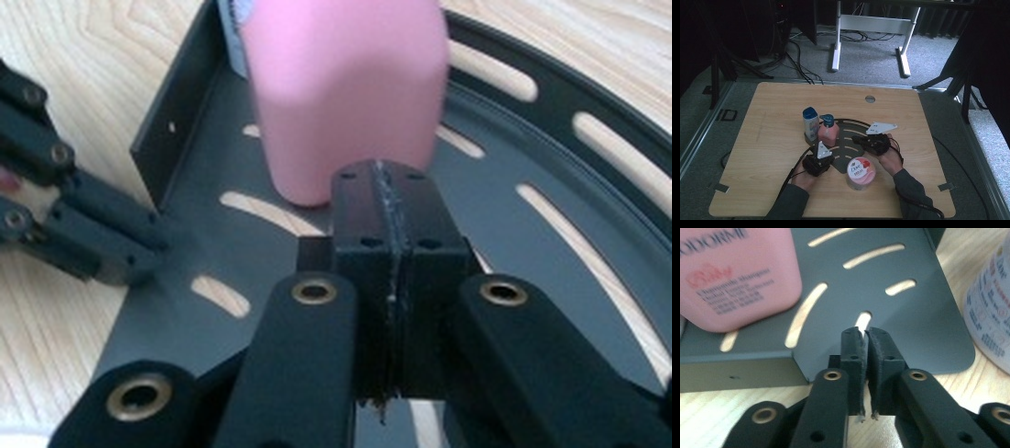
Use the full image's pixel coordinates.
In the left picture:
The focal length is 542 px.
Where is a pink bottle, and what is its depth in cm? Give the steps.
Pixel: (345, 48)
Edge pixels: (245, 46), (446, 46)
Apparent size = 446 - 245 = 201 px
Real size ≈ 6.5 cm
Depth = focal length · real size / apparent size = 542 · 6.5 / 201 = 17.5 cm
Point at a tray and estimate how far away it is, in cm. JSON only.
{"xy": [521, 142], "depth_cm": 23.7}
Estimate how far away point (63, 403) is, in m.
0.175
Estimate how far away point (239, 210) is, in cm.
22.1
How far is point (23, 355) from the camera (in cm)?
18.7
